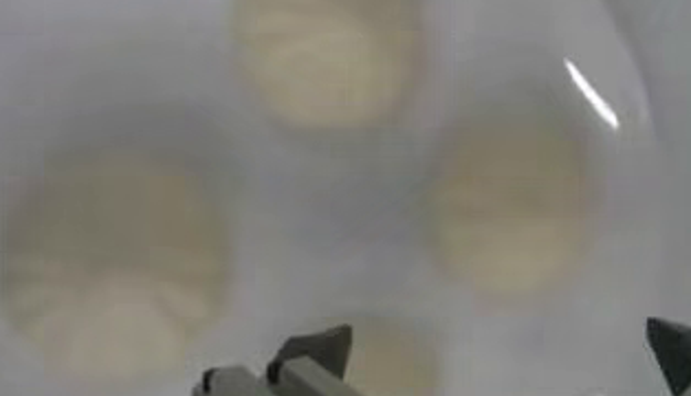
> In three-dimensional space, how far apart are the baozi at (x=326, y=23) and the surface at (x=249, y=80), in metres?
0.040m
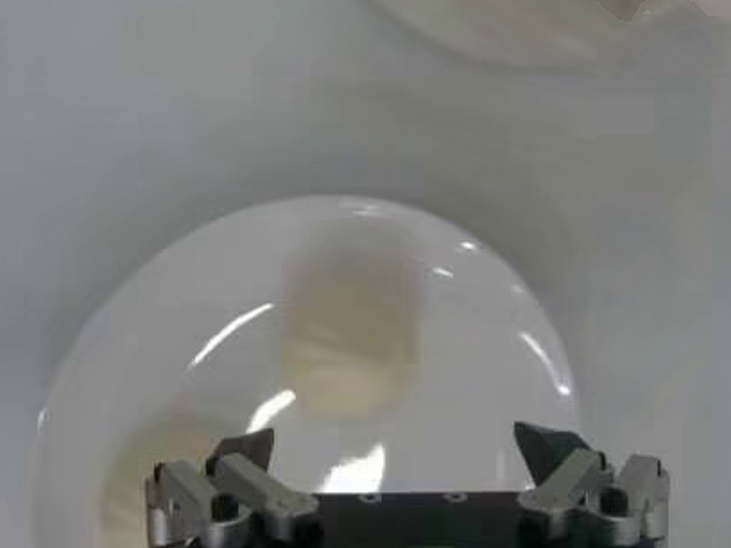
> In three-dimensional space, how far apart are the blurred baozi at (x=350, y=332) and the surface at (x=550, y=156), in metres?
0.172m
